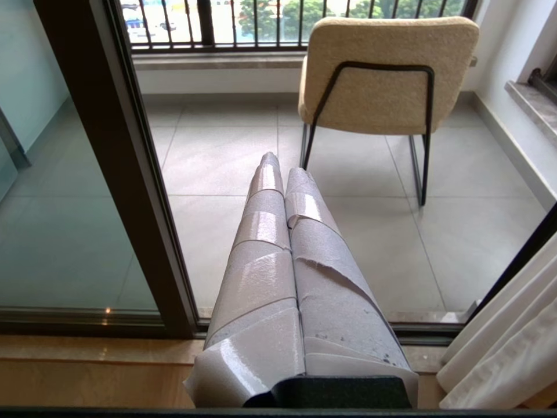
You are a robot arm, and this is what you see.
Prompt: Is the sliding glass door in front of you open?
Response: Yes, the sliding door is open.

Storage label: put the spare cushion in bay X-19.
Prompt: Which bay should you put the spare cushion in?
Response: Bay X-19

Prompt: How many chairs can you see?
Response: You can see one chair.

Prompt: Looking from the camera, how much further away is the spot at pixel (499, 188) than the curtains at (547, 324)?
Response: The gap is 1.09 m.

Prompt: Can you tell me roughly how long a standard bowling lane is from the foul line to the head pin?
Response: About 18 metres (60 feet)

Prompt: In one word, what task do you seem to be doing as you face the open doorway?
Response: Unclear

